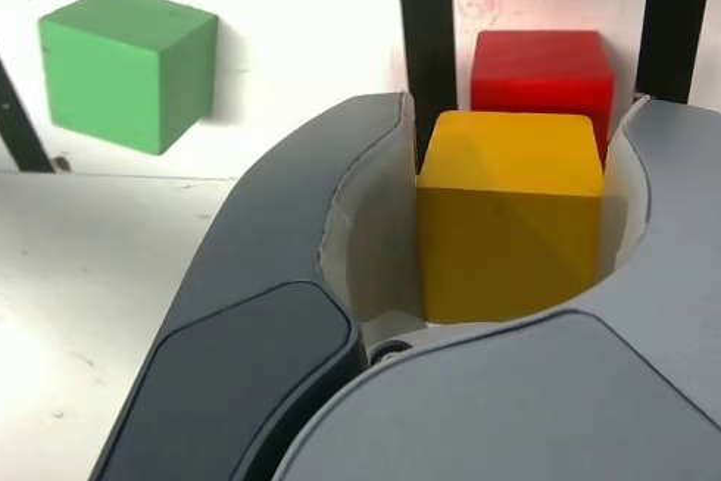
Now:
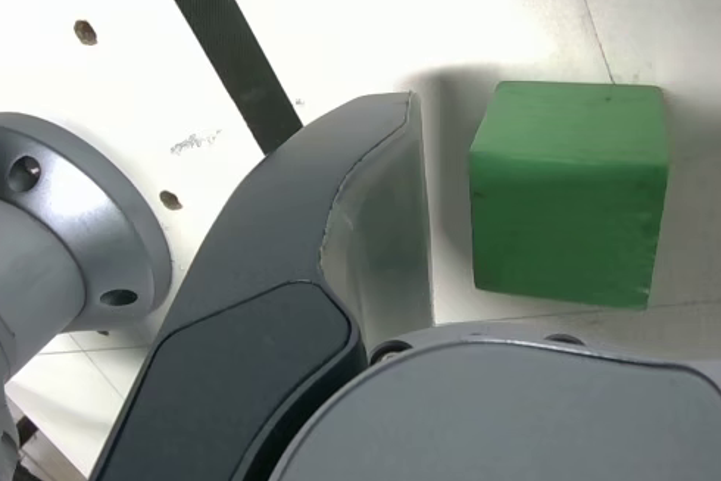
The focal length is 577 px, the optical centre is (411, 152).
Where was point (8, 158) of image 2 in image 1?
out of view
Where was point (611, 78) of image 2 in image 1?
[188, 2]
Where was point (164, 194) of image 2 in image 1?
out of view
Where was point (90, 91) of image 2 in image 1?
out of view
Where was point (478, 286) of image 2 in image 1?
[54, 122]
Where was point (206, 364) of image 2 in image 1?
on the gripper
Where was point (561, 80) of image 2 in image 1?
out of view
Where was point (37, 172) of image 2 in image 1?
out of view
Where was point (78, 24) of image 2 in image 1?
out of view
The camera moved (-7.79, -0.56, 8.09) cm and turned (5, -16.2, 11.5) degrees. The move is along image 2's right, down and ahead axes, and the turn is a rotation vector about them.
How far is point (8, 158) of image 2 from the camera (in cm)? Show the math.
Match in image 1: out of view, so can't triangulate
Depth ≈ 20.8 cm
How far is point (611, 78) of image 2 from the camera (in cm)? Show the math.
Match in image 1: (188, 2)
Lens distortion: small
With the camera's turn undone = (188, 2) rotated by (-5, 16.2, -11.5) degrees = (344, 91)
Parallax in x = 344 − 611 = -267 px
Pixels from centre = 344 − 411 = -67 px
Depth = (focal length × move right − pixels from centre × move ahead) ÷ parallax = (577 × (-7.79) − (-67) × 8.09) ÷ (-267) = (-4494.83 − (-542.03)) ÷ (-267) = -3952.8 ÷ (-267) = 14.8 cm
